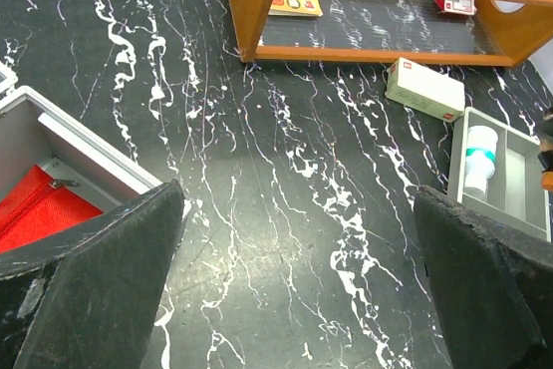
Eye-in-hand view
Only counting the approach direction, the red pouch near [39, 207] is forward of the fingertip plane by 0.095m.
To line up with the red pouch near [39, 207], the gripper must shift left.
